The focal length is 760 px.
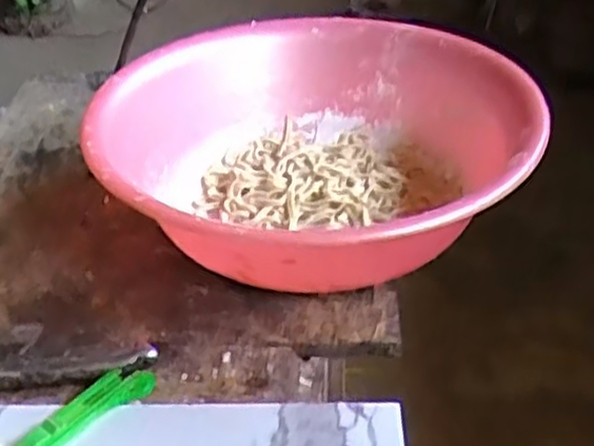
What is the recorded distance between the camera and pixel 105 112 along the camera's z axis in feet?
2.25

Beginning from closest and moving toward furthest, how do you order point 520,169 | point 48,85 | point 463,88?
point 520,169, point 463,88, point 48,85

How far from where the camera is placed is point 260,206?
72.3 centimetres

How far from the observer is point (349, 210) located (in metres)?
0.71

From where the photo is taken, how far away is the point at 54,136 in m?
0.91

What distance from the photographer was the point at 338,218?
27.81 inches

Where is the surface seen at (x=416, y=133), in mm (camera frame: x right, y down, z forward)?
(132, -99, 849)

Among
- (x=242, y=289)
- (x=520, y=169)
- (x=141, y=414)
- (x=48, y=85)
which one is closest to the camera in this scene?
(x=141, y=414)

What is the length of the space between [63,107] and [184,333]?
462 mm

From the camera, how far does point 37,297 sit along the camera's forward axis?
26.34 inches

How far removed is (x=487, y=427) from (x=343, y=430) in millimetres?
1043

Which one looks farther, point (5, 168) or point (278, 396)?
point (5, 168)

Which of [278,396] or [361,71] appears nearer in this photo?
[278,396]

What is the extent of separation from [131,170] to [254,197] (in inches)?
4.89

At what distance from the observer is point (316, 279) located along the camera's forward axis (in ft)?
2.04

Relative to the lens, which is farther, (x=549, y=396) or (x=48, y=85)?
(x=549, y=396)

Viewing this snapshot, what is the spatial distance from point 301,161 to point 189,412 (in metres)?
0.33

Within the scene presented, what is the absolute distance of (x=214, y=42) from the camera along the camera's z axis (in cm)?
82.7

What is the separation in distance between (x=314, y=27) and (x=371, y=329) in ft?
1.27

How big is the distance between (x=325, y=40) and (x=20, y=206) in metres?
0.38

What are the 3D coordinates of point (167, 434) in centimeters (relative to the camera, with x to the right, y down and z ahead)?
(-9.0, 14.8, 52.7)

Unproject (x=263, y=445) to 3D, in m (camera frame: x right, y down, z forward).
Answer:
(-0.023, 0.152, 0.518)

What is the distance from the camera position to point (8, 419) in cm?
54.5
